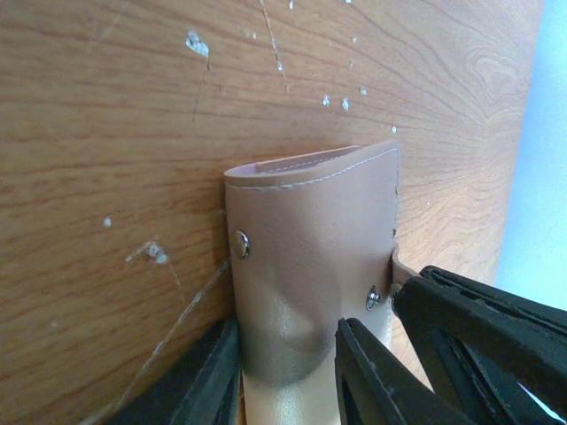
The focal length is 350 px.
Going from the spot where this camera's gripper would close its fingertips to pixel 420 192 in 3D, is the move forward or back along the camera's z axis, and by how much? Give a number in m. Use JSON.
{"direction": "forward", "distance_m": 0.106}

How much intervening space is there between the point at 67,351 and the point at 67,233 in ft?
0.08

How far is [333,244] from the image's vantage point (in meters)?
0.09

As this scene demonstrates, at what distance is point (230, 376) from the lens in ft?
0.29

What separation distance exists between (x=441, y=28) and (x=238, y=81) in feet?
0.50

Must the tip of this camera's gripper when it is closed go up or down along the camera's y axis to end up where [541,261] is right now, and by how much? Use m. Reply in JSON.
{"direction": "down", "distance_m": 0.038}

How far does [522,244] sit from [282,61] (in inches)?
22.88

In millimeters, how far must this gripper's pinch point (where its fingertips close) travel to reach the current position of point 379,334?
48

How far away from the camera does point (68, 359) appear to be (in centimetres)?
6.6

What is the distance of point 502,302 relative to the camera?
98 millimetres

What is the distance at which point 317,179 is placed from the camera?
80mm

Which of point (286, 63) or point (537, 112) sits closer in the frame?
point (286, 63)

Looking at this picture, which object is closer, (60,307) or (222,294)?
(60,307)

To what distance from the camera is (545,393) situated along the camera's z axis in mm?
79

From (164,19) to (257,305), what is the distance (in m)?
0.07

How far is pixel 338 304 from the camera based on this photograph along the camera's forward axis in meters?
0.10

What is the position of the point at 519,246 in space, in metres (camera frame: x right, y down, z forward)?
(0.372, 0.052, 0.534)

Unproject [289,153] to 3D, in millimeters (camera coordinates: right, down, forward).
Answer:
(3, -18, 106)

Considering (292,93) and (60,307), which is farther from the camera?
(292,93)

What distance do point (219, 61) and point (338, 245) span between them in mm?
54

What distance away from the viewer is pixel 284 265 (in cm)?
8.1

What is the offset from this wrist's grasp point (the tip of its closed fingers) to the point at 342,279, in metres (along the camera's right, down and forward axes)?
(0.016, -0.017, 0.001)

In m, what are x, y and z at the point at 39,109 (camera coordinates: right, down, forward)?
(-0.039, -0.017, 0.056)

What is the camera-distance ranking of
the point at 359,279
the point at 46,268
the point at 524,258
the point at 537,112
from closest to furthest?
the point at 46,268 → the point at 359,279 → the point at 537,112 → the point at 524,258

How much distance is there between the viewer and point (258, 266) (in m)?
0.08

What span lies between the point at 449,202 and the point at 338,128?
167mm

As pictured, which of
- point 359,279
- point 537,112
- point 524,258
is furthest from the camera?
point 524,258
